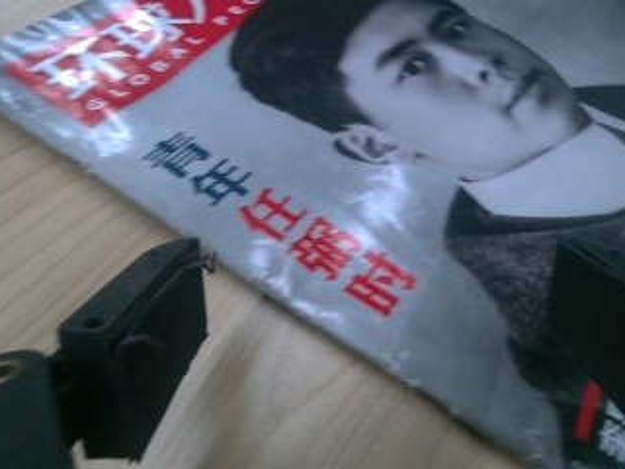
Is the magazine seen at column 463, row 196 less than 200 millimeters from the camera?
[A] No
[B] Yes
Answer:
B
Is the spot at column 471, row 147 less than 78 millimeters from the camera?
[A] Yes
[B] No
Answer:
B
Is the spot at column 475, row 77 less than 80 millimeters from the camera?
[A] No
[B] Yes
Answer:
A
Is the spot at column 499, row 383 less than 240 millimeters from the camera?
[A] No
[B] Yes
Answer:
B
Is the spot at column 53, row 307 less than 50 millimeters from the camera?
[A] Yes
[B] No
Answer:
B
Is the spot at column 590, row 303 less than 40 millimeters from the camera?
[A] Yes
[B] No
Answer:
B
